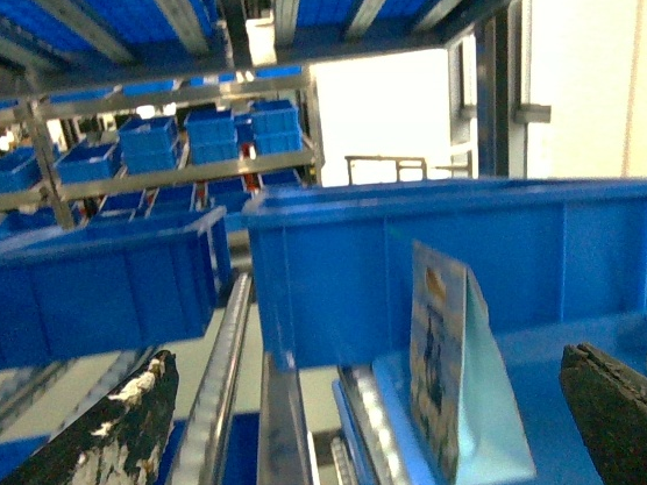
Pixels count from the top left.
**Question:** Is the spot at pixel 388,377 more than 0.87 m from where the picture was taken?
**Answer:** nope

**Question:** From where this photo was taken, how far away is the spot at pixel 534,484?
**Answer:** 0.294 m

**Question:** Distance to the spot at pixel 177,55 exceeds distance to the spot at pixel 506,400 by how much?
**Answer:** 0.647 m

**Question:** So how far is the spot at pixel 506,400 from the spot at pixel 154,363?
**Answer:** 0.262 m

**Question:** How far does the spot at pixel 534,484 sit from the spot at pixel 388,377?
**Answer:** 0.156 m

